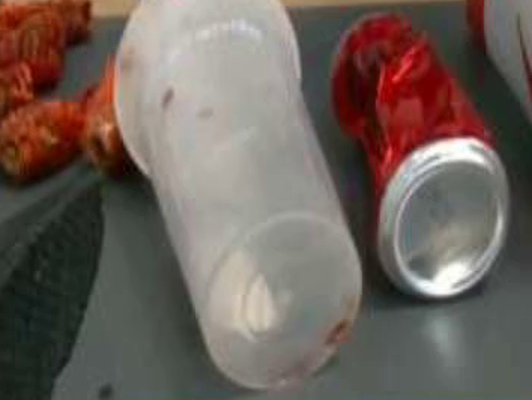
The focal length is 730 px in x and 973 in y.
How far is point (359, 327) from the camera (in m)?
0.28
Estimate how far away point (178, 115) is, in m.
0.29
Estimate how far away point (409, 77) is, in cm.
33.6
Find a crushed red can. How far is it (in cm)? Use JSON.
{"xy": [438, 172], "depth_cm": 27.5}
